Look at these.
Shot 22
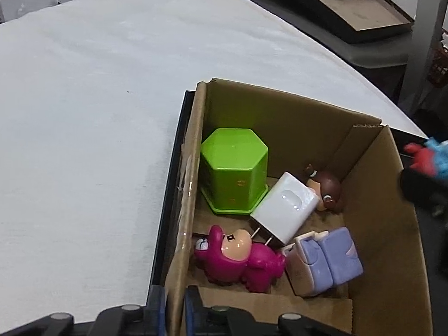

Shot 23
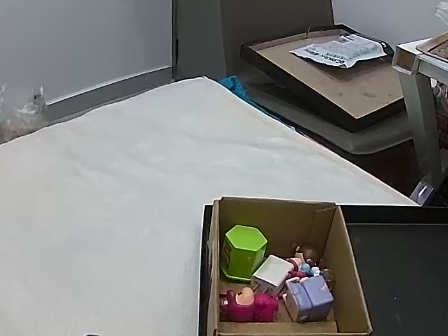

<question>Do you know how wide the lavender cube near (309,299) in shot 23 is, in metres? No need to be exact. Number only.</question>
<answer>0.05</answer>
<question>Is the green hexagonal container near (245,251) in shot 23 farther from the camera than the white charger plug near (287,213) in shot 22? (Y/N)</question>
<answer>Y</answer>
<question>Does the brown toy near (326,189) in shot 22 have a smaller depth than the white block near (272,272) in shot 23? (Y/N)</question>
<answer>Y</answer>
